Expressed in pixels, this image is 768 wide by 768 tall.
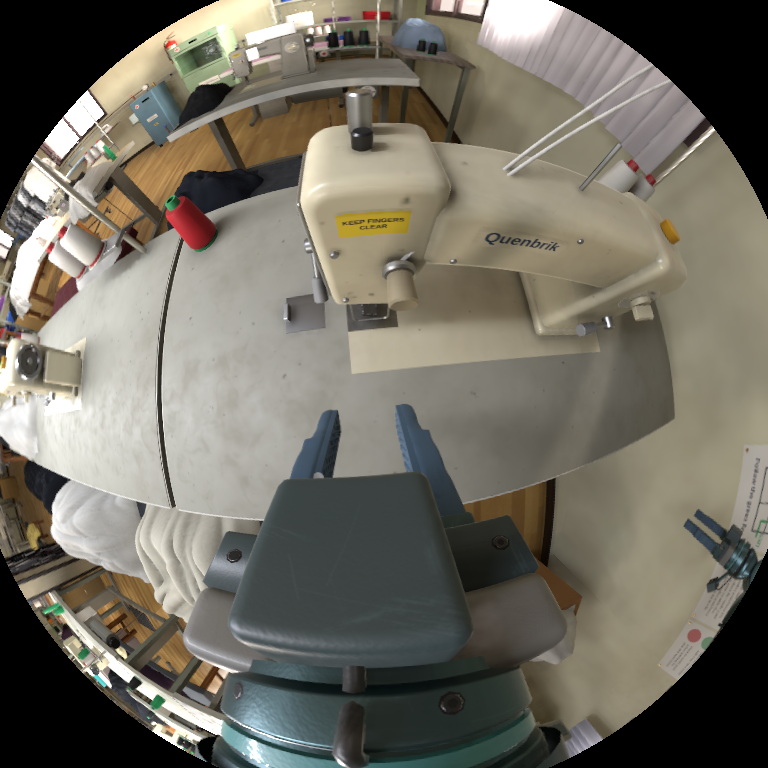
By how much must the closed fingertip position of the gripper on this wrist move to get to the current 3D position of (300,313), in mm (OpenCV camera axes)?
(-101, -117, 148)

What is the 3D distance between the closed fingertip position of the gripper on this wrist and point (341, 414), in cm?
14.5

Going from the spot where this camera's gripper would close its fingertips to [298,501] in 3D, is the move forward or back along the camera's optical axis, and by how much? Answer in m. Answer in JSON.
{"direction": "back", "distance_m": 0.126}

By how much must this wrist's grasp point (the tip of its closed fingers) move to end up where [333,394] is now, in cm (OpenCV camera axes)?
(-5.2, -1.0, 14.1)

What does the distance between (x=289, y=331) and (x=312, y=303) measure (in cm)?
4.9

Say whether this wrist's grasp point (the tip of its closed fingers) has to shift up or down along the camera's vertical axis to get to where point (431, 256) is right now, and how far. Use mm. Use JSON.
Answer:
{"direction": "up", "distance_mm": 111}

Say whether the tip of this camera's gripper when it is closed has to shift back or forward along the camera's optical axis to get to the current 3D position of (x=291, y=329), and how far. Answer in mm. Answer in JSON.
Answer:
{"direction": "forward", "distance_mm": 146}

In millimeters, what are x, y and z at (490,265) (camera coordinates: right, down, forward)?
(82, -92, 168)

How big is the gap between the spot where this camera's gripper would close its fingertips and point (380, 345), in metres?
0.166

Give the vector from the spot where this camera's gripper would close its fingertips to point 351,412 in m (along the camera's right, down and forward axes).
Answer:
(-0.029, 0.012, 0.139)

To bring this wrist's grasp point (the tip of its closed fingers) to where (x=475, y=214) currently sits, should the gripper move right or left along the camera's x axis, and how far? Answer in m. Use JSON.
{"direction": "right", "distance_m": 0.062}

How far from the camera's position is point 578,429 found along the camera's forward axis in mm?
315

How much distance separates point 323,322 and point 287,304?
55mm

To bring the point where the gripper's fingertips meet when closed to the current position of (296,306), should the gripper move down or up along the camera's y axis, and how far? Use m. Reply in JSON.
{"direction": "up", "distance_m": 0.128}

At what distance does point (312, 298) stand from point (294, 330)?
0.050m

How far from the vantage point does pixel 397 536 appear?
1.29 inches

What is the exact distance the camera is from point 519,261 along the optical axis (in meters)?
0.159

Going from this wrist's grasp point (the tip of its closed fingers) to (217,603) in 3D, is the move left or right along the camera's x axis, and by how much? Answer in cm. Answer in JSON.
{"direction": "left", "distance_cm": 2.6}

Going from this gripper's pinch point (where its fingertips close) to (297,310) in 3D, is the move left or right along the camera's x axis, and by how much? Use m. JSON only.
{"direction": "left", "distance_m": 0.105}

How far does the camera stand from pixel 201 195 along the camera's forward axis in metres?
0.570
